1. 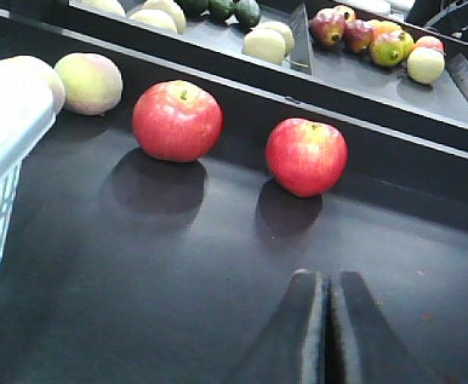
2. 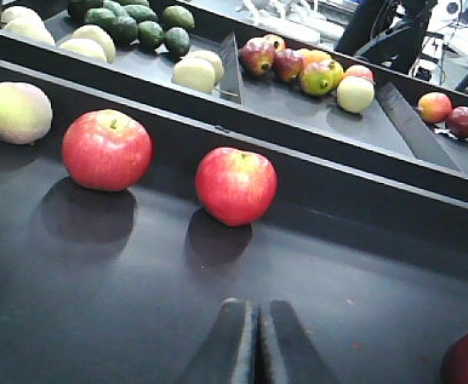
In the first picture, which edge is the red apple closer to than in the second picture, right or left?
right

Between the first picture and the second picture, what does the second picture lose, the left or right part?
left

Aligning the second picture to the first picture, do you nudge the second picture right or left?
right

